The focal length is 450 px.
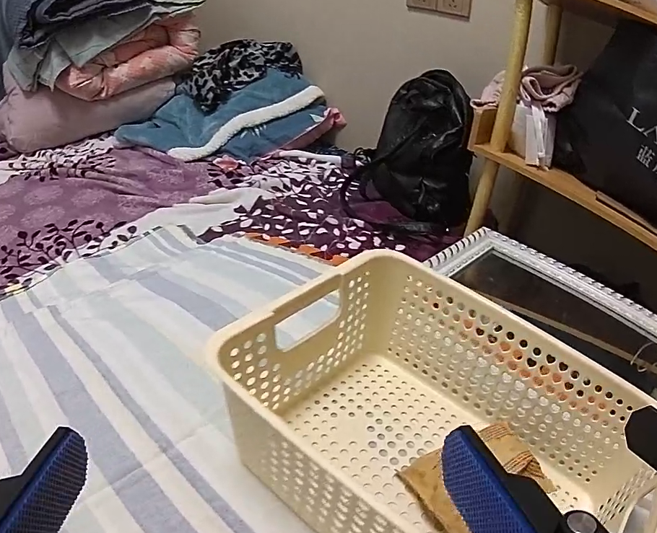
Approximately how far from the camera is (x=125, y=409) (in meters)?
0.326

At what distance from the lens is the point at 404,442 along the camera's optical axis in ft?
1.070

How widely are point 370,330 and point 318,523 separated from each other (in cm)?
18.5

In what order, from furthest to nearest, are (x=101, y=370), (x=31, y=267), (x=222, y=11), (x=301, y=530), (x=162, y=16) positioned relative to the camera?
1. (x=222, y=11)
2. (x=162, y=16)
3. (x=31, y=267)
4. (x=101, y=370)
5. (x=301, y=530)

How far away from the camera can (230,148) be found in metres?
1.094

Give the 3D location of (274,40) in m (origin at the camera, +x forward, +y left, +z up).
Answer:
(1.281, 0.146, 0.726)

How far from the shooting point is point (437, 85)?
868 millimetres

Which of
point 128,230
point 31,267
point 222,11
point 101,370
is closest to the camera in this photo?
point 101,370

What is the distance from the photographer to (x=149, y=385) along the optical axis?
13.87 inches

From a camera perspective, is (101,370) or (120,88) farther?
(120,88)

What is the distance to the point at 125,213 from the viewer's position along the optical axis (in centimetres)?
81.4

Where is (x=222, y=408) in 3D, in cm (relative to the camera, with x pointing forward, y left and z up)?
(33.8, 8.4, -11.5)

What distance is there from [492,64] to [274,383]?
2.979 feet

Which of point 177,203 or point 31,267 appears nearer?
point 31,267

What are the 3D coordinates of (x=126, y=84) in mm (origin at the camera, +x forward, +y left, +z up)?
(1130, 567, 550)

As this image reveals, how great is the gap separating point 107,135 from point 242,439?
123.2 centimetres

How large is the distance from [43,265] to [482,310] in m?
0.675

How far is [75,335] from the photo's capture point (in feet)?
1.344

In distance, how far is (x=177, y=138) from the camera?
1146mm

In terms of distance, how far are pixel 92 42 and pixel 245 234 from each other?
787 mm

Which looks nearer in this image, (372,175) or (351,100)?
(372,175)

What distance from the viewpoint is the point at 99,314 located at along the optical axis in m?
0.448

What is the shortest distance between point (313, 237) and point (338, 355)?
1.452 ft
